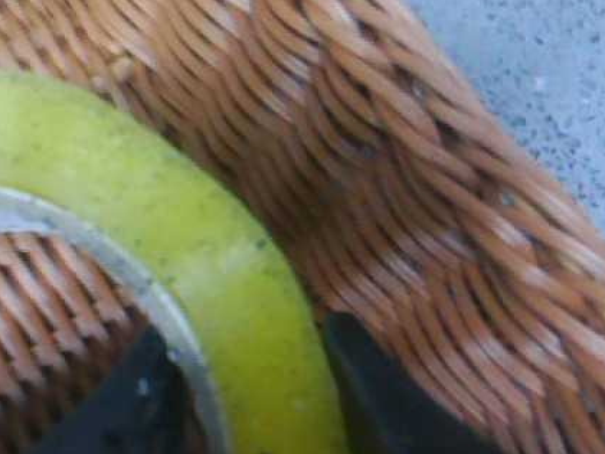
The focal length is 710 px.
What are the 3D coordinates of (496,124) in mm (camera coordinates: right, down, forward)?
(30, -16, 112)

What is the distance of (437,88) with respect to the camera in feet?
0.369

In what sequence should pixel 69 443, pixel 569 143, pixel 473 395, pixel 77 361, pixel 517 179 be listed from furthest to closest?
pixel 569 143 > pixel 77 361 > pixel 473 395 > pixel 517 179 > pixel 69 443

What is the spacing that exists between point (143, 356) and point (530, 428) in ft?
0.223

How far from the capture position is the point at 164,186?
0.089 m

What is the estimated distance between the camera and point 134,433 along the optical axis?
0.256ft

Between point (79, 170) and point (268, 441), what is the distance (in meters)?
0.041

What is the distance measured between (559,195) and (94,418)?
0.073 metres

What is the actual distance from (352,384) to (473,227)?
3.6 cm

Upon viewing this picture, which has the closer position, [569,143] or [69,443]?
[69,443]

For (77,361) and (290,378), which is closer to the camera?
(290,378)

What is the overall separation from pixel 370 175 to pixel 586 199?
76 millimetres

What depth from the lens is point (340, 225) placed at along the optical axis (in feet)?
0.471

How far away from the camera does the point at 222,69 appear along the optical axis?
0.466ft

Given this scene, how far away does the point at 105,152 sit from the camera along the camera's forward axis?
0.088m

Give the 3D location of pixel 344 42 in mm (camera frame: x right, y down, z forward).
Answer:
(7, -30, 115)

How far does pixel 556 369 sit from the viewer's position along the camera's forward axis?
0.381 feet

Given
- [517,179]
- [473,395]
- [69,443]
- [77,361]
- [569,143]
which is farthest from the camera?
[569,143]

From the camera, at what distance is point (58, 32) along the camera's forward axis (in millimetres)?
172

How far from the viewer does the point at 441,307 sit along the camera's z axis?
0.132 metres

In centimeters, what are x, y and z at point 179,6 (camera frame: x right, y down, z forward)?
(-2.5, -4.5, 14.3)

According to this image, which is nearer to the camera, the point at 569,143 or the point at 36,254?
the point at 36,254

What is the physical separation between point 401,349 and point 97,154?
0.260 ft
